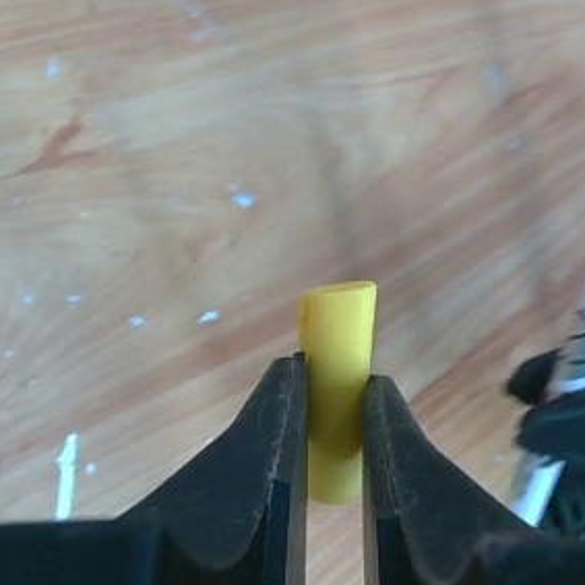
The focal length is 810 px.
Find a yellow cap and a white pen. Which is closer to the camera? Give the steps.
Yellow cap: at (335, 325), depth ≈ 13.8 cm
White pen: at (583, 360), depth ≈ 19.6 cm
Compare the depths: 13.8 < 19.6
Answer: yellow cap
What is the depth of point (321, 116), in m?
0.305
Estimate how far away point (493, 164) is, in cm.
37.5
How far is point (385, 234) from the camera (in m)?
0.324
